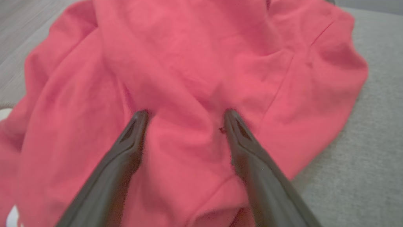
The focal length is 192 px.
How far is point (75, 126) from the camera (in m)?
0.10
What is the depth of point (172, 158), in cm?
8.7
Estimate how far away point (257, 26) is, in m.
0.13
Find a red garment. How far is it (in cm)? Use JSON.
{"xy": [185, 48], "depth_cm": 11.4}
